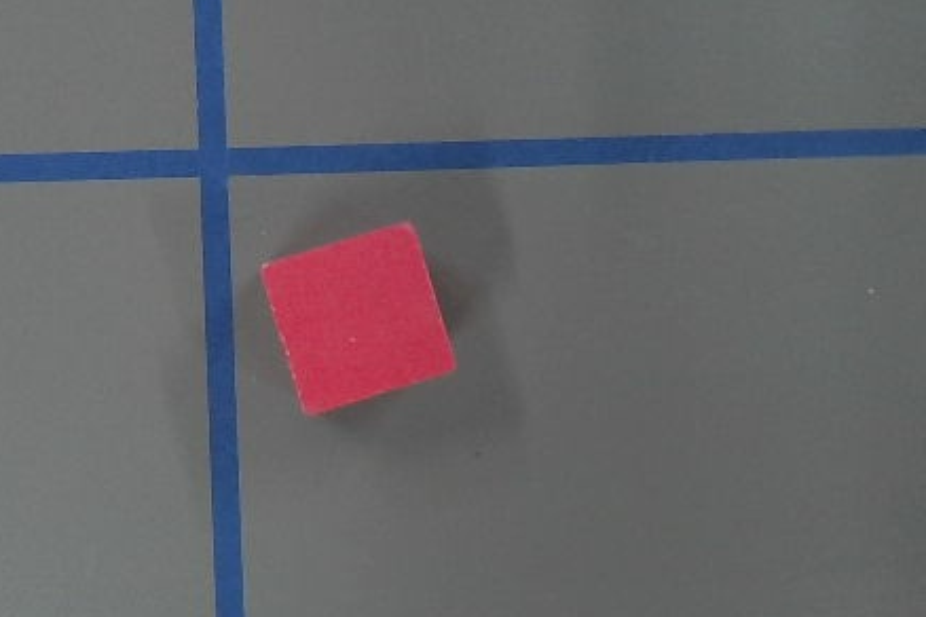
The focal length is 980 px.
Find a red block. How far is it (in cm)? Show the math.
Pixel: (354, 301)
Opposite edges: (281, 341), (434, 294)
Size in the image = sqrt((434 - 281)**2 + (341 - 294)**2) = 160 px
Real size ~ 4.9 cm
Distance = focal length * real size / size in the image = 980 * 4.9 / 160 = 30.0 cm
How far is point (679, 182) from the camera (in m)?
0.356
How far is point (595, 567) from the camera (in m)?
0.358
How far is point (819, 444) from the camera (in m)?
0.362
